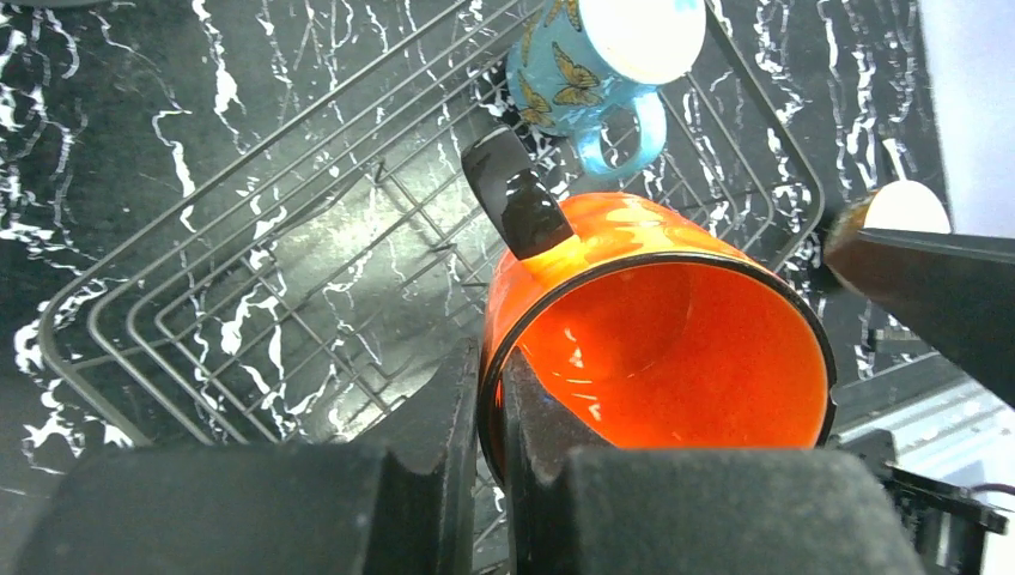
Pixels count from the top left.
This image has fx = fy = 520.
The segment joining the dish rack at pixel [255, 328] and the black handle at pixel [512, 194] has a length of 283 millimeters.
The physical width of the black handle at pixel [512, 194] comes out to 14 millimeters.
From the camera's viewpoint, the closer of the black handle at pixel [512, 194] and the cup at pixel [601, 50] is the black handle.
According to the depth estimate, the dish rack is 342 millimeters from the camera.
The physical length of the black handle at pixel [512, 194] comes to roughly 30 millimeters.
